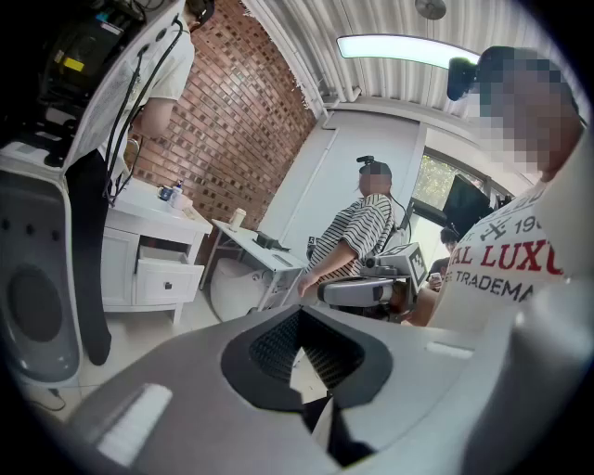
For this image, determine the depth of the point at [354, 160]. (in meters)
About 1.464 m from the camera.
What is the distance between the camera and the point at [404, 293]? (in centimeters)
16.7 cm, roughly.
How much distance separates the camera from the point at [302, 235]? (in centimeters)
Roughly 153.6 cm from the viewpoint.
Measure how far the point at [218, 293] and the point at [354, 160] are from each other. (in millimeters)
It comes to 1981 mm.
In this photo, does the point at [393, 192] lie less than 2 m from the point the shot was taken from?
Yes.
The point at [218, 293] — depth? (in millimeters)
Depth: 1089 mm.
